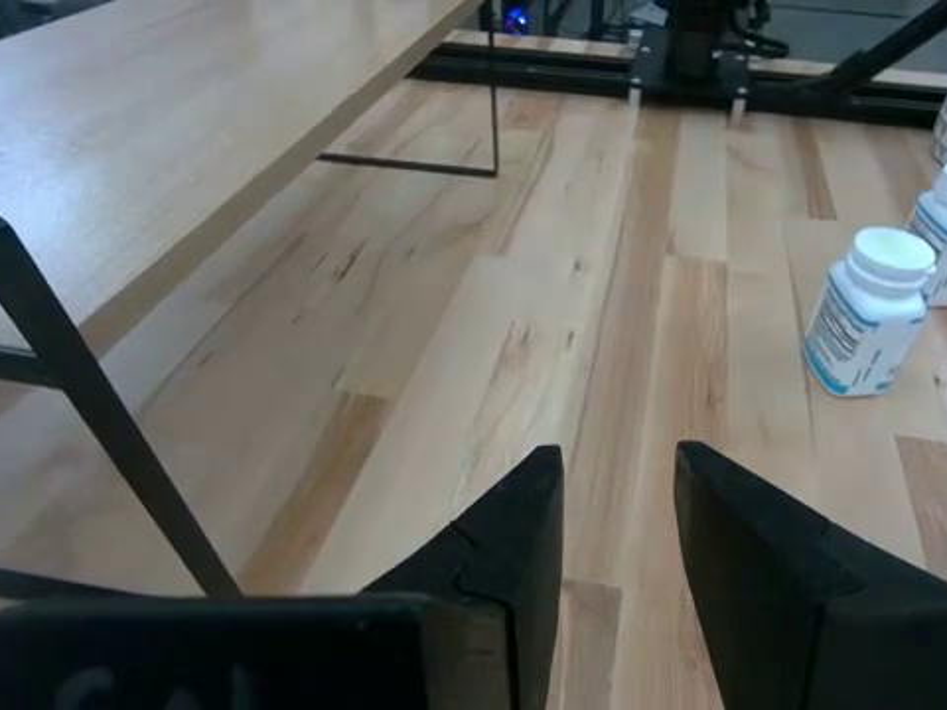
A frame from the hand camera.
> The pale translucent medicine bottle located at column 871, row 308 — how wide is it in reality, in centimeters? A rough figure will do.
5 centimeters wide.
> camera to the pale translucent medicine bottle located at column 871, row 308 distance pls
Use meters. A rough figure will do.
Its depth is about 0.32 meters.
